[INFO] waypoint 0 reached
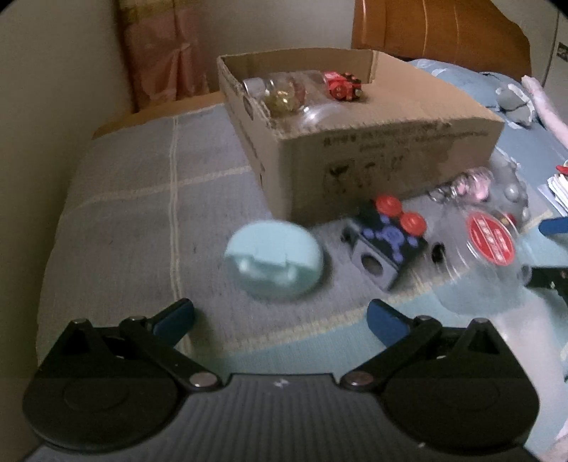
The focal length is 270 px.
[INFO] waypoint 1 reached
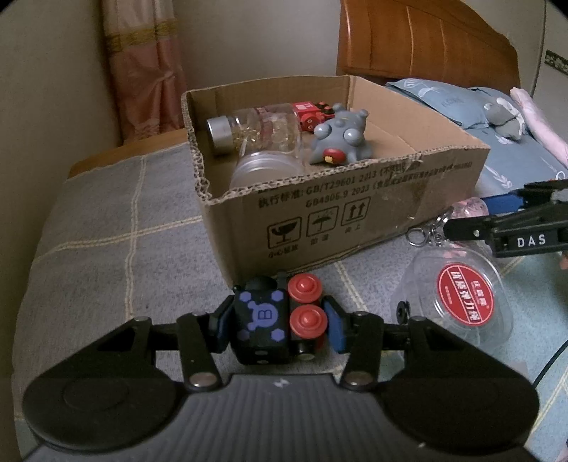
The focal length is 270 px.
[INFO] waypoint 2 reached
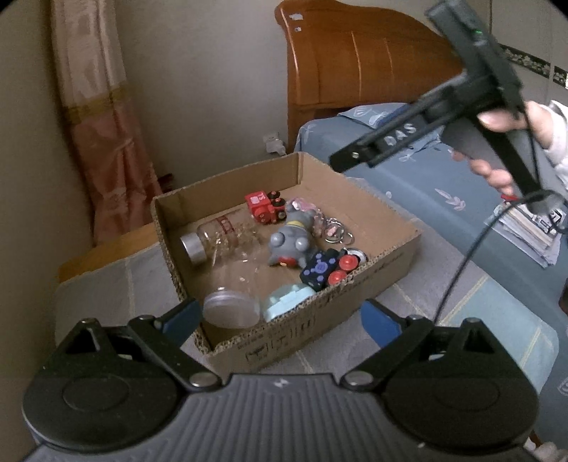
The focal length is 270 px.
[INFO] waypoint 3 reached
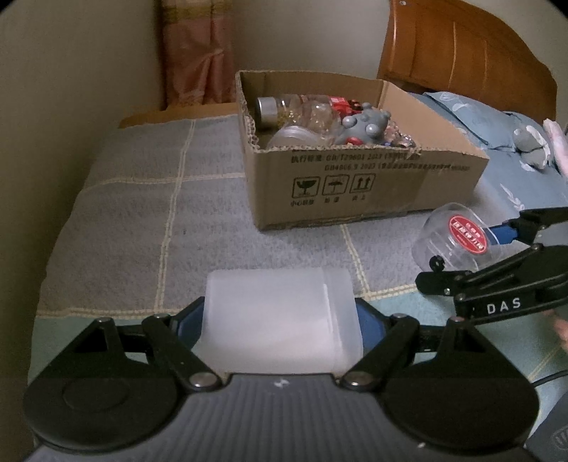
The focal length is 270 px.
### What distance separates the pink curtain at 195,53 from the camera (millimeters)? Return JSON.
{"value_mm": 660}

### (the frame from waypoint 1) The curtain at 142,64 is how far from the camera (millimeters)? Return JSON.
{"value_mm": 567}

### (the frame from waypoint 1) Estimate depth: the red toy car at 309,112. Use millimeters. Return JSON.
{"value_mm": 292}

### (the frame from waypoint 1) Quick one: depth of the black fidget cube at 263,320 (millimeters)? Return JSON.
{"value_mm": 126}

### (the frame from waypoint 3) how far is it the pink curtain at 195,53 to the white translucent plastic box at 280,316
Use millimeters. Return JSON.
{"value_mm": 871}

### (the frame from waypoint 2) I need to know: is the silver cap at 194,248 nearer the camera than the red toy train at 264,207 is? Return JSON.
{"value": true}

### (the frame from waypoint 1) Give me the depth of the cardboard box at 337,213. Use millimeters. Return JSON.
{"value_mm": 154}

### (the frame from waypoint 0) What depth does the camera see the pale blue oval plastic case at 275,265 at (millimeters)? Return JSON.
{"value_mm": 145}

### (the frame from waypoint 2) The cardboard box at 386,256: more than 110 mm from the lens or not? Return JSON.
{"value": true}

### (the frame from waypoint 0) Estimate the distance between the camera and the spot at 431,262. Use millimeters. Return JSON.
{"value_mm": 166}

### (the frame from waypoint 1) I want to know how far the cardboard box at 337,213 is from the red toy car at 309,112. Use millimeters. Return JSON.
{"value_mm": 194}

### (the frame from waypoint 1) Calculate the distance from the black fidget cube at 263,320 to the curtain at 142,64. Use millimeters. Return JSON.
{"value_mm": 808}

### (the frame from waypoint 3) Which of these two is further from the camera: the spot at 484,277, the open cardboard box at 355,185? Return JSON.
{"value": "open cardboard box at 355,185"}

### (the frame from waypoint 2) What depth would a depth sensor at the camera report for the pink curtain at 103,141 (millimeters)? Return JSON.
{"value_mm": 630}

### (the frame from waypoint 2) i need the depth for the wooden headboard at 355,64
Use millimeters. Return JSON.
{"value_mm": 1045}

